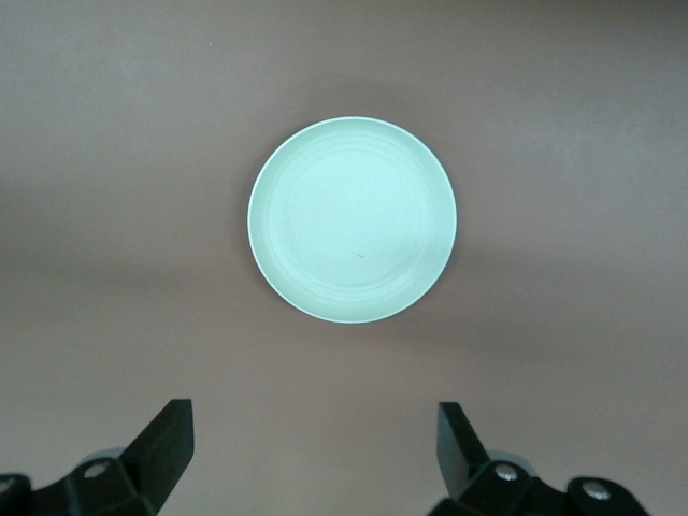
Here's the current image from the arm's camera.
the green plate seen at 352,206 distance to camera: 45.6cm
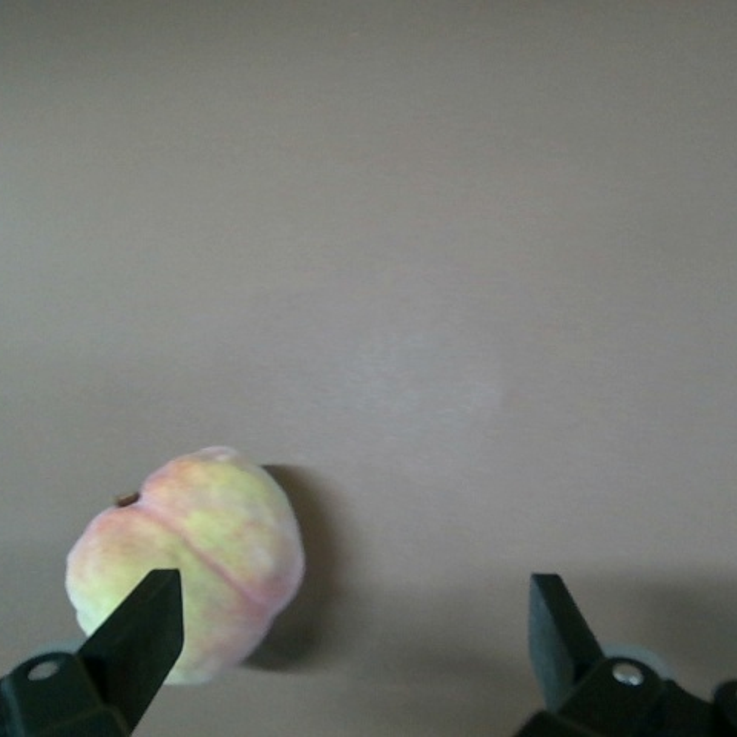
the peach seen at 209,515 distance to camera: 19.0cm
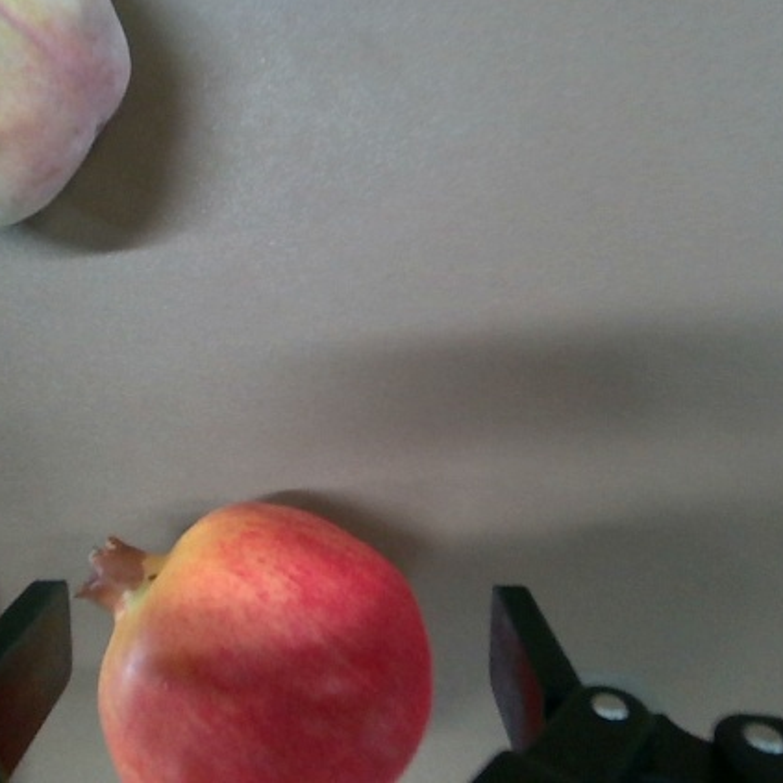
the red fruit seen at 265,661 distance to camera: 14.4cm
